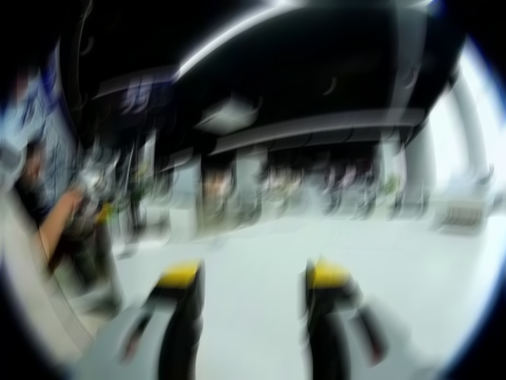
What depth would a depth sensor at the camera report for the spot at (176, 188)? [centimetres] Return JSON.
{"result_cm": 281}
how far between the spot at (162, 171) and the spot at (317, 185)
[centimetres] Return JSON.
{"result_cm": 478}
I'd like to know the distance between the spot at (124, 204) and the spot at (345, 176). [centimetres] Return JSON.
{"result_cm": 549}
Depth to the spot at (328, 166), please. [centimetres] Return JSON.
{"result_cm": 500}
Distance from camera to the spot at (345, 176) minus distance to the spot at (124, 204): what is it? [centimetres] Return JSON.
{"result_cm": 410}
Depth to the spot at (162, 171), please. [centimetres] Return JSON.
{"result_cm": 479}
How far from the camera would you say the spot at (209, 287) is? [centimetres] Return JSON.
{"result_cm": 26}
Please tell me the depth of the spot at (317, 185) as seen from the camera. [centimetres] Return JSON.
{"result_cm": 168}
